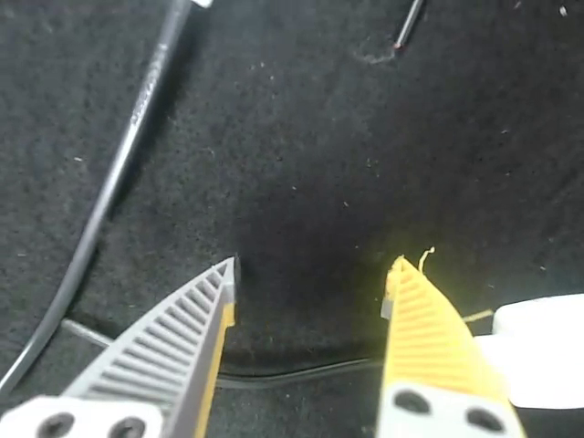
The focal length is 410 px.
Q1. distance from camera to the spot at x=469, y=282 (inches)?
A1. 5.1

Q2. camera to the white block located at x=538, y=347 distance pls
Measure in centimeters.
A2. 12.0

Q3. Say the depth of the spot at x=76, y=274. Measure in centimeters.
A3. 12.1

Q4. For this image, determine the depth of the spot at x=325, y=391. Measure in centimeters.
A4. 14.0

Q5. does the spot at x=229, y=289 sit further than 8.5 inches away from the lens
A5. no

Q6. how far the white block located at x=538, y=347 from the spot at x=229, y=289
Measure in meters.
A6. 0.091

